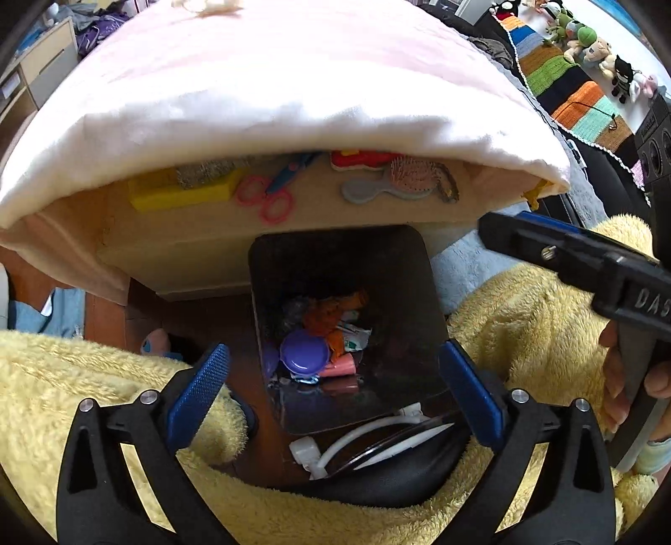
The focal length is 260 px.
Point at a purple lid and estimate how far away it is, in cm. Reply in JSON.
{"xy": [304, 352], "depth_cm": 39.1}
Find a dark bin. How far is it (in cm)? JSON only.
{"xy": [385, 262], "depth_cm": 35.8}
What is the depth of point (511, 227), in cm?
9.5
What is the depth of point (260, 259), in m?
0.257
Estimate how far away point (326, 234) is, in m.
0.277
